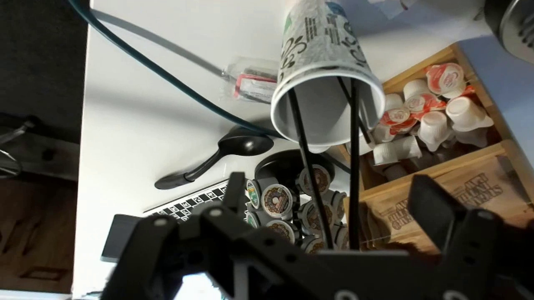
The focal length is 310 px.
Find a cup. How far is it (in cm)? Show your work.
Position in the image: (318, 61)
Edge pixels: (279, 67), (381, 85)
Apparent size = sqrt((381 - 279)**2 + (85 - 67)**2) = 104 px
Real size ~ 8.0 cm
Distance = focal length * real size / apparent size = 310 * 8.0 / 104 = 23.8 cm
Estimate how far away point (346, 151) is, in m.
0.41
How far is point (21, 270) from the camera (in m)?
2.01
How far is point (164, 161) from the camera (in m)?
0.55
